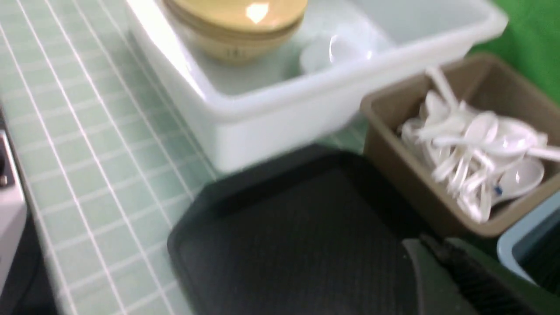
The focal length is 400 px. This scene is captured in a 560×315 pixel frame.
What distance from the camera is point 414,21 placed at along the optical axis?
2.390ft

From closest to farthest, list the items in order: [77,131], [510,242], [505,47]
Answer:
[510,242] < [77,131] < [505,47]

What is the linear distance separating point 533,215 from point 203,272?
38.8cm

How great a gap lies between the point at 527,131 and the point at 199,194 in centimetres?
48.2

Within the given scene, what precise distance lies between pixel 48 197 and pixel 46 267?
8.5 cm

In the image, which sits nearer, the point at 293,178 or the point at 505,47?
the point at 293,178

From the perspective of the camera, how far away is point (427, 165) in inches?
20.70

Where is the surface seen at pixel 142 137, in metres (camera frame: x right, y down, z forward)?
(-0.196, -0.037, 0.537)

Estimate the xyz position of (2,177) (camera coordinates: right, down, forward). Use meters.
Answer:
(-0.331, 0.015, 0.461)

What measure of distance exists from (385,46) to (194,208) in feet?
1.71

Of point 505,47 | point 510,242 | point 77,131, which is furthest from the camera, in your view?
point 505,47

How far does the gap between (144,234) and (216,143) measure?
0.13 m

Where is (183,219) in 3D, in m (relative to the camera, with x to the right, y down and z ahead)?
(-0.120, 0.063, 0.457)

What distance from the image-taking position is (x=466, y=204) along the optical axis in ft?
1.55

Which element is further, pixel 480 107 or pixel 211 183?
pixel 480 107

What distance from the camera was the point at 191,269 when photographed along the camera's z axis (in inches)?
17.19

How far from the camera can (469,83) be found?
2.236 ft

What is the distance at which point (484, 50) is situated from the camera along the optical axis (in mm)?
682

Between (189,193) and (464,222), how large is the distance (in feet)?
1.07

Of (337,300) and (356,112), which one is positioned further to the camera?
(356,112)

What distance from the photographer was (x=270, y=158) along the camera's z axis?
51.8cm

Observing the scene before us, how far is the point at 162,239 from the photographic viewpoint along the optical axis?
0.45 metres

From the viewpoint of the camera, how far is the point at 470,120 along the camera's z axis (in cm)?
58.4
